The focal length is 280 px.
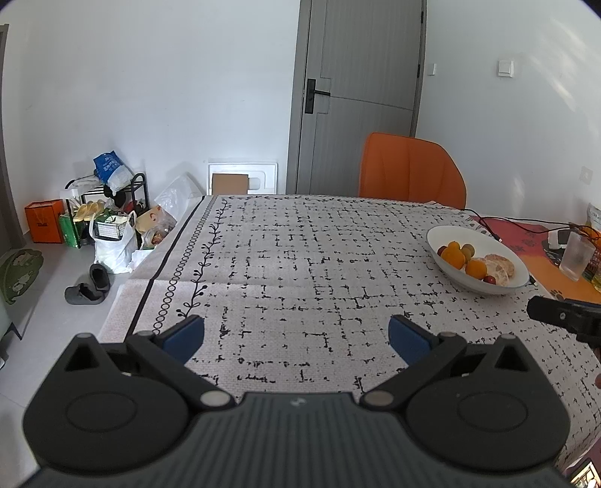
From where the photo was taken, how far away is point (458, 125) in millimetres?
1287

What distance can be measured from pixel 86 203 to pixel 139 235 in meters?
0.658

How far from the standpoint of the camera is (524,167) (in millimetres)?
854

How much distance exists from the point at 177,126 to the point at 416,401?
76.94 inches

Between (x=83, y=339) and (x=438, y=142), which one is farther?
(x=438, y=142)

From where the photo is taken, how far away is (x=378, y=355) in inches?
10.65

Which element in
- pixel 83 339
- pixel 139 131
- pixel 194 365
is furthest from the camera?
pixel 139 131

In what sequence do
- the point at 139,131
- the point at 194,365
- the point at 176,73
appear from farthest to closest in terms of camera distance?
the point at 139,131 > the point at 176,73 > the point at 194,365

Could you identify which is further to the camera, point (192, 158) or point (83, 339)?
point (192, 158)

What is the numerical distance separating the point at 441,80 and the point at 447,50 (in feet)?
0.713

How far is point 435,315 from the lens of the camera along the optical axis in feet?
1.072

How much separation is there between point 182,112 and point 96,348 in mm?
1893

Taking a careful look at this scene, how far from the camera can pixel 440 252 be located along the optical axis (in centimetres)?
43.5

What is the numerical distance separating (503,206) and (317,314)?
1.179m

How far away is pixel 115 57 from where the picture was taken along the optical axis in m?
1.251

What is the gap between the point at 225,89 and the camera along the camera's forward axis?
152.6cm

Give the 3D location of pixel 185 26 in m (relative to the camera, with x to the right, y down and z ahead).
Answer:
(-0.725, -1.444, 1.252)

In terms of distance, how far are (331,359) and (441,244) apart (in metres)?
0.327

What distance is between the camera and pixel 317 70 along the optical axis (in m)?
1.521

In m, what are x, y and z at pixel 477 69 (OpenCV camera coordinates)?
(0.949, -0.957, 1.007)

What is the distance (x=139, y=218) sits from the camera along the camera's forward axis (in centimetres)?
161.1

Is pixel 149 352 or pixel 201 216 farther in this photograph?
pixel 201 216

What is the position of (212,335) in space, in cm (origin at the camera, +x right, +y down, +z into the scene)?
(-9.0, 8.9, 27.5)
